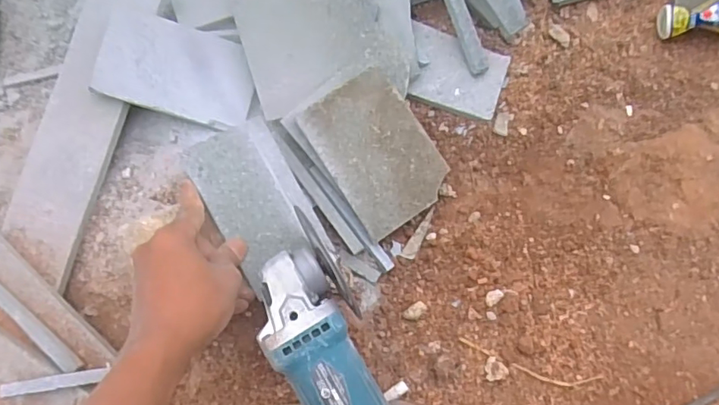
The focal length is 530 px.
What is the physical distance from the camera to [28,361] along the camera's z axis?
0.484 metres

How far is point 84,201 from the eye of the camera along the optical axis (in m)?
0.528

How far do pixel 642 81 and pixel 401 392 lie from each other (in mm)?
450

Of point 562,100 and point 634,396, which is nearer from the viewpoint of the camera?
point 634,396

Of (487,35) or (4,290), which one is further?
(487,35)

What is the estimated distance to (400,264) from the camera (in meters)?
0.549

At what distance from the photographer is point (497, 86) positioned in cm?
58.7

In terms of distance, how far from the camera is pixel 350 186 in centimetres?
53.3

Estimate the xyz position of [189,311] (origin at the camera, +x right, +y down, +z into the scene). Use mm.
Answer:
(-119, 76, 370)

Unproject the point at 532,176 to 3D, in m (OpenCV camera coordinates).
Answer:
(0.189, -0.029, 0.576)

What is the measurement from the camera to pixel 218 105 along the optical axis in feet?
1.826

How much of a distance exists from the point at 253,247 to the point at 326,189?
0.365ft

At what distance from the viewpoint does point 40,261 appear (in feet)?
1.707

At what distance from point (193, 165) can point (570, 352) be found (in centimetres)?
40.6

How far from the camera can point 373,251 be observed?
541 millimetres

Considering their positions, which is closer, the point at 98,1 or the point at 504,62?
the point at 98,1

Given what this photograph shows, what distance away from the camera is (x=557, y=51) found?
0.615 metres

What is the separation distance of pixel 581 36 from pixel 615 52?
0.149ft

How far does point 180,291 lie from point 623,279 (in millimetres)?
433

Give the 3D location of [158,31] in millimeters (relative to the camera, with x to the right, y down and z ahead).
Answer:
(-204, -173, 535)

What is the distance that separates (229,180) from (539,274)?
325 mm
